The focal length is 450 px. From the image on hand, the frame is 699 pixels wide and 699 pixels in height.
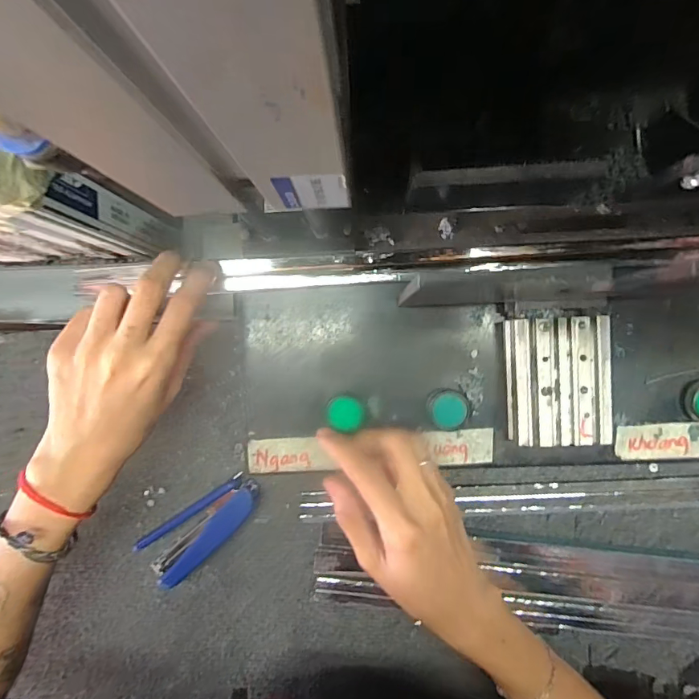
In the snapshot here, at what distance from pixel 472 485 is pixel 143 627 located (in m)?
0.315

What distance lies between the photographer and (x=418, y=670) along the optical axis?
15.50 inches

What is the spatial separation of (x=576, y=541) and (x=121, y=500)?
394mm

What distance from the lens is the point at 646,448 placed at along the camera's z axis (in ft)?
1.000

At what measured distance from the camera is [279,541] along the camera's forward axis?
39.3 cm

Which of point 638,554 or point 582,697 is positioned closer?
point 582,697

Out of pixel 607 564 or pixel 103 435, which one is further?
pixel 607 564

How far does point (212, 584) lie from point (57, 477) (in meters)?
0.194

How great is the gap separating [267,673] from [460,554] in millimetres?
248

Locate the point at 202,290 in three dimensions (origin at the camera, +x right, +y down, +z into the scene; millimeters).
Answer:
(-88, -35, 270)

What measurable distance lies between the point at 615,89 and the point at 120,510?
1.613ft

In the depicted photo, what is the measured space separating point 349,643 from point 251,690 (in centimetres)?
9.4

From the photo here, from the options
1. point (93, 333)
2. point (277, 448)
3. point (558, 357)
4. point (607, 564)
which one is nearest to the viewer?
point (93, 333)

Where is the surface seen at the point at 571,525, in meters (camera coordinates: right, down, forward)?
(0.192, 0.152, 0.389)

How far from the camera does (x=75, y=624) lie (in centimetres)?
39.5

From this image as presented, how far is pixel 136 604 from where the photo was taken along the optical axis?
395 mm

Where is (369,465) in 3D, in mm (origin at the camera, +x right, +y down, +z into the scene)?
(12, 66, 255)

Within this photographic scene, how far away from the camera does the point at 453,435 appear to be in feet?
1.012

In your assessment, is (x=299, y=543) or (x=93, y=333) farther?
(x=299, y=543)

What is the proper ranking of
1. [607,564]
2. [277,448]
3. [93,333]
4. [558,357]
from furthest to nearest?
[607,564], [277,448], [558,357], [93,333]

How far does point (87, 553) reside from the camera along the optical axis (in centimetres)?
39.5

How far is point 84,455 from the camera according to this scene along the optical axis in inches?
10.23

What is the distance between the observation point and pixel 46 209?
206 mm
